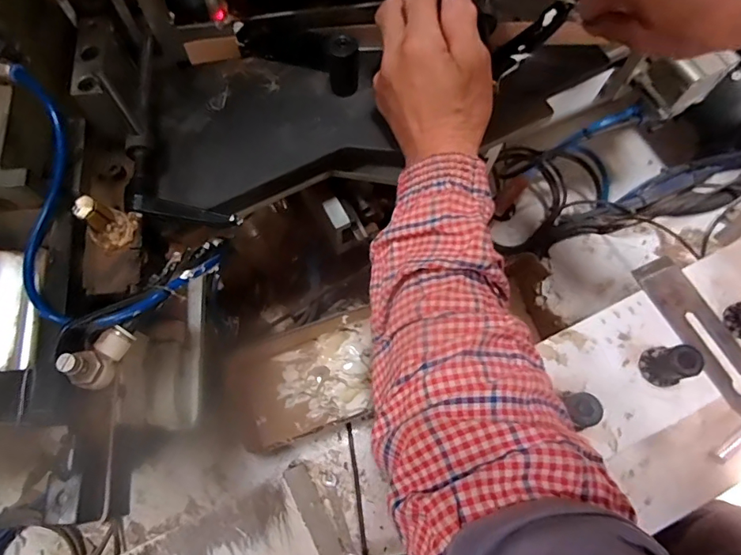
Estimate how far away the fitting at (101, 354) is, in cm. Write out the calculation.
Opposite edges: (64, 375), (135, 337)
Real span ≈ 4.9 cm
Span in the image = sqrt((135 - 64)^2 + (375 - 337)^2) = 81 px
Focal length ≈ 460 px
Depth = focal length * real span / span in the image = 460 * 4.9 / 81 = 27.8 cm
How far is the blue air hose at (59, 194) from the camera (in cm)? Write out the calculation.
Opposite edges: (6, 66), (218, 267)
Real span ≈ 19.5 cm
Span in the image = sqrt((218 - 6)^2 + (267 - 66)^2) = 292 px
Depth = focal length * real span / span in the image = 460 * 19.5 / 292 = 30.7 cm
